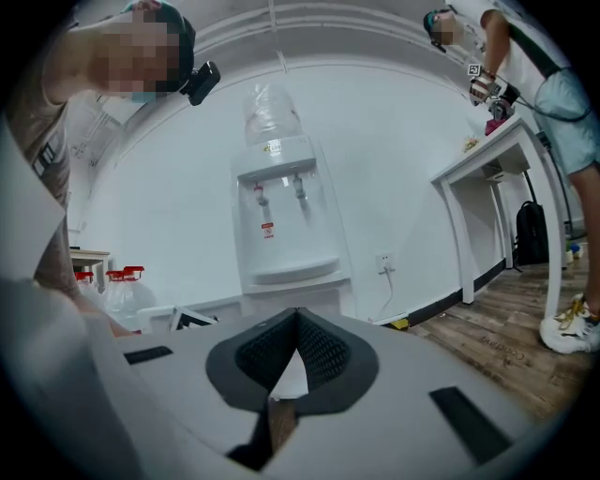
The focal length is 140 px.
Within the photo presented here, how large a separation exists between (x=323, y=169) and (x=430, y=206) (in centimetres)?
70.3

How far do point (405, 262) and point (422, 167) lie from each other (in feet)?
1.962

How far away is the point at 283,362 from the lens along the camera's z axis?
0.275 ft

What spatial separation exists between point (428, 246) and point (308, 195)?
70.1 centimetres

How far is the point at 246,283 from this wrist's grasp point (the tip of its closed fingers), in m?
0.292

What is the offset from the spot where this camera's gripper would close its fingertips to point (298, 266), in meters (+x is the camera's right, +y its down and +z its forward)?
(0.002, 0.012, 0.210)

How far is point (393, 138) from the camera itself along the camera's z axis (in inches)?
26.95

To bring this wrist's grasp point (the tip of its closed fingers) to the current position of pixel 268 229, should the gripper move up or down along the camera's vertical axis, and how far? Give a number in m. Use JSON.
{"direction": "up", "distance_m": 0.078}

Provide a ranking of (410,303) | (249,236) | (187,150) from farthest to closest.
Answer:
(187,150) > (410,303) > (249,236)

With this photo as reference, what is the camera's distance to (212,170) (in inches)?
29.34

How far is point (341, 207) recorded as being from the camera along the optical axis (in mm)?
654

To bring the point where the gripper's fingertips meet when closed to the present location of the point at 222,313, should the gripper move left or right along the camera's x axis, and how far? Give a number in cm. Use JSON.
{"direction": "left", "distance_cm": 20.6}

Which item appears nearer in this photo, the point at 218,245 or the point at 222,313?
the point at 222,313

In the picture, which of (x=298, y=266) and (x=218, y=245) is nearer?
(x=298, y=266)

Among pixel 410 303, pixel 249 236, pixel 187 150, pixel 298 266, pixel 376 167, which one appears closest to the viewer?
pixel 298 266

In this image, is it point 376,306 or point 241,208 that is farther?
point 376,306

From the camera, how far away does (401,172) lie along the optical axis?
65.5 cm

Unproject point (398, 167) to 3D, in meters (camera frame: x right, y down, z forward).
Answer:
(0.556, -0.400, 0.659)

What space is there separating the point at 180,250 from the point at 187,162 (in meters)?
0.628

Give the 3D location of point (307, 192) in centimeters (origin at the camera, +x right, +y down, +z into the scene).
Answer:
(2.1, -13.3, 40.2)

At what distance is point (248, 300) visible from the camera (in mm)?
362

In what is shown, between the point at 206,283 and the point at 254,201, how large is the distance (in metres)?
0.564

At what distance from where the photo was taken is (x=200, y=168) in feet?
2.487

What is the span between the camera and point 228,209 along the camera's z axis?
27.55 inches

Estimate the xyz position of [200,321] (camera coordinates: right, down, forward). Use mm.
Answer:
(-150, 124, 168)

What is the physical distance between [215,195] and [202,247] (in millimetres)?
298

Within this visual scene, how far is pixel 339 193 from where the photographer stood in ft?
2.176
